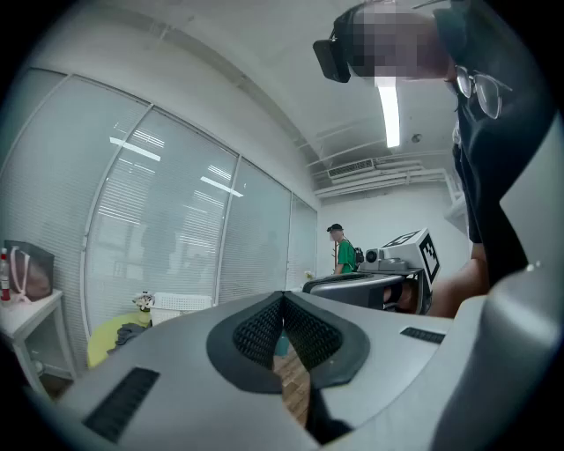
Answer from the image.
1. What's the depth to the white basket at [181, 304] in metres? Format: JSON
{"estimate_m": 0.64}
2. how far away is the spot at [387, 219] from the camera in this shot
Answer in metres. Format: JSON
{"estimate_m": 2.41}
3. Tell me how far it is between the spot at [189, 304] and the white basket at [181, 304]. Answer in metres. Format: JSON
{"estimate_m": 0.05}
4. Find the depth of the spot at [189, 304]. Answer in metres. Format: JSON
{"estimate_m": 0.67}
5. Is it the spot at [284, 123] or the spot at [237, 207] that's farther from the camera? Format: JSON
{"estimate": "spot at [284, 123]"}
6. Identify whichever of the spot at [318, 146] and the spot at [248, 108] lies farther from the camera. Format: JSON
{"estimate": "spot at [318, 146]"}
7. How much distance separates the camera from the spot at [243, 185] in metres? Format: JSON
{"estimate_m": 1.46}
